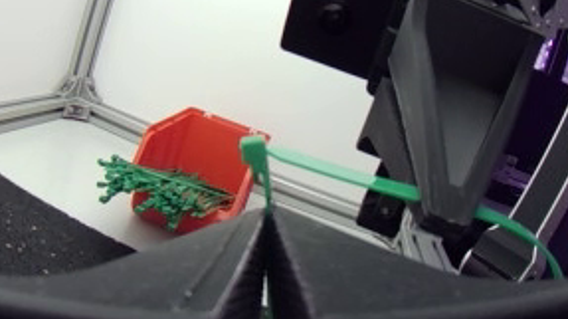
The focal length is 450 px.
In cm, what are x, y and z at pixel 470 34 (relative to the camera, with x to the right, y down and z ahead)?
(6.1, -3.9, 13.3)

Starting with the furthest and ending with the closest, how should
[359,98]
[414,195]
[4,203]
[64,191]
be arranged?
[359,98], [64,191], [4,203], [414,195]

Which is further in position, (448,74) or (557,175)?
(557,175)

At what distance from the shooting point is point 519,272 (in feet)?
1.271

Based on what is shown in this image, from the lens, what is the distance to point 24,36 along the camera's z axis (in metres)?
0.656

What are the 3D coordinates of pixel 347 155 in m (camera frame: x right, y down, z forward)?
(0.118, -0.006, 0.830)

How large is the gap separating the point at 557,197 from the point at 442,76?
0.353m

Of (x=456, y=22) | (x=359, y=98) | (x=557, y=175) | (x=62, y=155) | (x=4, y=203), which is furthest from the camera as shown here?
(x=359, y=98)

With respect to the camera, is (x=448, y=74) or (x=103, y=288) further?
(x=448, y=74)

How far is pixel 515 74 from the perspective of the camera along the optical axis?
12.8cm

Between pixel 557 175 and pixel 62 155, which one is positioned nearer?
pixel 557 175

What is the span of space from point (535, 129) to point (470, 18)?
192.9 centimetres

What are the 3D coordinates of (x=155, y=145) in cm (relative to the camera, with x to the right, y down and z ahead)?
(-17.1, -1.6, 58.1)

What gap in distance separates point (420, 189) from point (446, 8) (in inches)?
2.62

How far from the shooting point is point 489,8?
0.435 ft

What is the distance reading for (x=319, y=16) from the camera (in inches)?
7.28

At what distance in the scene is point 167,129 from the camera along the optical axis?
2.009ft

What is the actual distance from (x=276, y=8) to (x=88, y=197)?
0.463 meters

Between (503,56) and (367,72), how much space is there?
0.234ft

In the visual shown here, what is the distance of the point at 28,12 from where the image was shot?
2.101 feet

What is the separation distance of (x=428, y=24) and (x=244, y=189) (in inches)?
16.72

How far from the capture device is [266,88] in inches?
32.22

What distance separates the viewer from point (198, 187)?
0.622 metres
